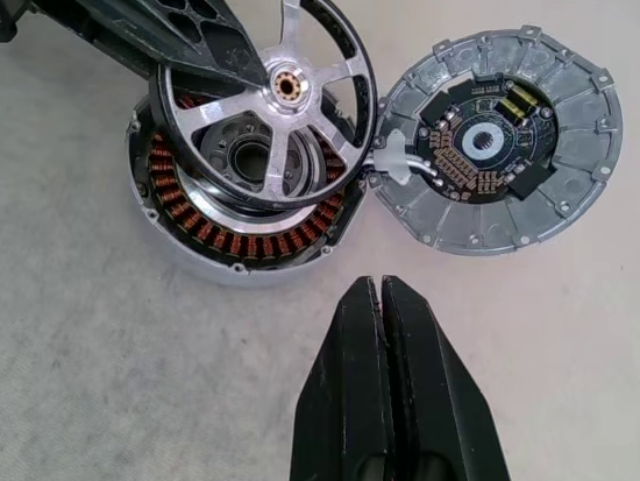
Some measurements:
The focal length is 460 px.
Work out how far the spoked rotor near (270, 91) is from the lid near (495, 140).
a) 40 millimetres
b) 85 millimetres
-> b)
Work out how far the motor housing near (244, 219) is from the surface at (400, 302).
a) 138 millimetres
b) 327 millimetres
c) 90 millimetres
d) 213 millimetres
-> c)
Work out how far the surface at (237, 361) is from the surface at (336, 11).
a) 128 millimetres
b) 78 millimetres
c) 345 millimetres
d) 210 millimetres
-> a)
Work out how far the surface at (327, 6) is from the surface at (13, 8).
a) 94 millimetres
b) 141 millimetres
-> a)
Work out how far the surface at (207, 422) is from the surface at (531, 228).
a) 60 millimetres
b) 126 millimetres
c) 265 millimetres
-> b)
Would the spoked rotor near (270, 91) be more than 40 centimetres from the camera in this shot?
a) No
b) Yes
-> a)
